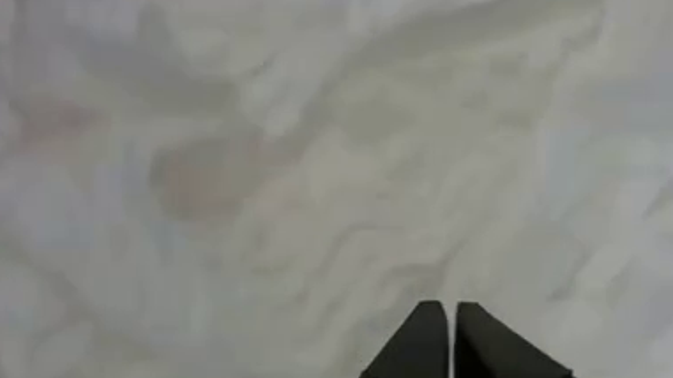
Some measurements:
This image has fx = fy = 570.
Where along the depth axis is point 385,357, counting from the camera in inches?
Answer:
3.1 inches
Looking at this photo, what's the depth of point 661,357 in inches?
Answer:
6.8 inches
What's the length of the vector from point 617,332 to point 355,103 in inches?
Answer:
4.5 inches
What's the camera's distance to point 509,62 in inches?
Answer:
7.4 inches
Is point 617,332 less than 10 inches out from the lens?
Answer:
Yes
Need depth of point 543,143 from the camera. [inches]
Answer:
7.2 inches
